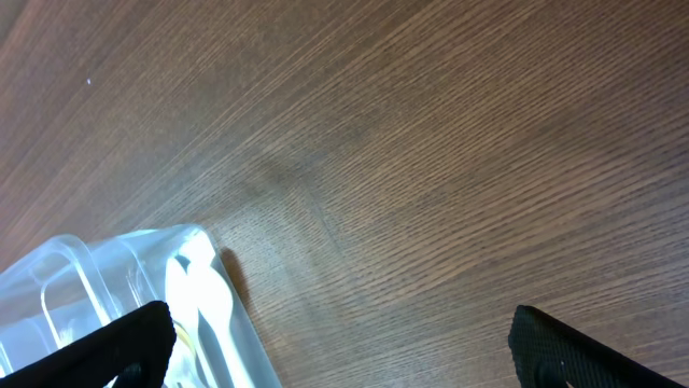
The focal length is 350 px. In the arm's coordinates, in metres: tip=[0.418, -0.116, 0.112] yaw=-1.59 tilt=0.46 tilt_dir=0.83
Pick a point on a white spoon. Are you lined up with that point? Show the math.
White spoon: pixel (207, 281)
Where the gripper would land: (414, 226)
Offset right in the picture ≈ -0.154 m
Offset up in the picture ≈ -0.056 m
Picture right, in the arm's axes = (cos(yaw), sin(yaw)) = (cos(-1.59), sin(-1.59)) = (-0.019, -1.000)
Picture up, in the arm's axes = (-sin(yaw), cos(yaw)) = (1.000, -0.019)
Move = offset right × picture right + offset up × picture up = -0.154 × (-0.019, -1.000) + (-0.056) × (1.000, -0.019) = (-0.053, 0.155) m
Goal = tip + move = (0.418, -0.116) + (-0.053, 0.155) = (0.365, 0.039) m
Length of the move = √((-0.053)² + 0.155²) = 0.164 m
Lined up (within 0.02 m)? 0.164 ≥ 0.02, so no
